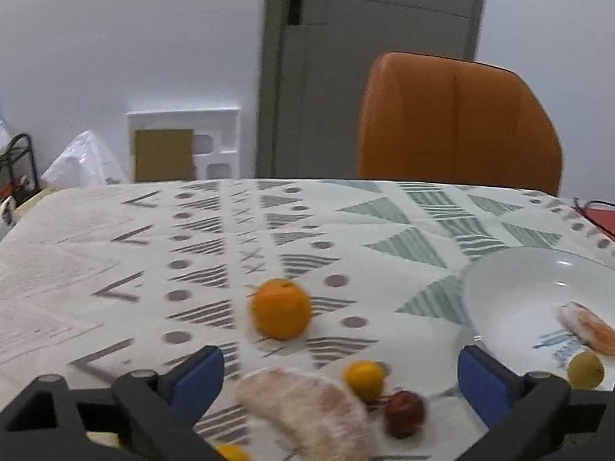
Counting the orange seen at (282, 306) and the yellow-green fruit seen at (592, 379), how many lie further right in the image than the yellow-green fruit seen at (592, 379): none or one?
none
Reading the image line by line, starting at the top like a page of text, which of the yellow-green fruit seen at (592, 379) or the orange seen at (282, 306) comes later?
the yellow-green fruit
In a Cartesian frame with y pointing up over the image, would subtracting the y of the yellow-green fruit seen at (592, 379) from the y of the orange seen at (282, 306) give a positive or negative number?
positive
